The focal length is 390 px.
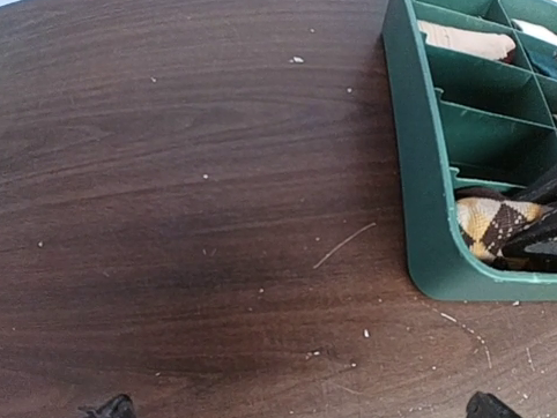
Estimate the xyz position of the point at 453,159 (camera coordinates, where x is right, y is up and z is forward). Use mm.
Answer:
(136, 39, 282)

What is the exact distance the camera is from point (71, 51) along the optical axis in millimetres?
329

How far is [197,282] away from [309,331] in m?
0.08

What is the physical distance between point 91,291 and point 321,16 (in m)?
0.33

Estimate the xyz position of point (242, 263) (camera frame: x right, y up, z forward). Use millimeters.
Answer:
(-24, -35, 249)

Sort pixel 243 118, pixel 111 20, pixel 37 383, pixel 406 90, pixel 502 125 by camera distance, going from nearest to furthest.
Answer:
pixel 37 383 → pixel 502 125 → pixel 406 90 → pixel 243 118 → pixel 111 20

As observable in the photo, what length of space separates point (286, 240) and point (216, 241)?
0.151ft

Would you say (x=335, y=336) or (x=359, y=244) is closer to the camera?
(x=335, y=336)

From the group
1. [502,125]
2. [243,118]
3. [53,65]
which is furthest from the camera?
[53,65]

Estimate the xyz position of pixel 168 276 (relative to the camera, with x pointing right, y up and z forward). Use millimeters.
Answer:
(-71, -43, 241)

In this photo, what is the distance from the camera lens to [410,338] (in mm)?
232

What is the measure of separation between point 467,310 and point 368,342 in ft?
0.25

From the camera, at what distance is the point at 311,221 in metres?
0.27

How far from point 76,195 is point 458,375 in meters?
0.30

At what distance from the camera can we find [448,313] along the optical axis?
241mm

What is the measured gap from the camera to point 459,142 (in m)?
0.27

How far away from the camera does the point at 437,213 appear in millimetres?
200

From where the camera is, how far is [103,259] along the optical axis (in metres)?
0.24

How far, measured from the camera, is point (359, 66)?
1.105ft

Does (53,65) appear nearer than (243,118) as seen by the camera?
No

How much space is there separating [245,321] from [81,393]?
0.12 m

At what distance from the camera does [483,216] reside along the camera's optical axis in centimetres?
18.9
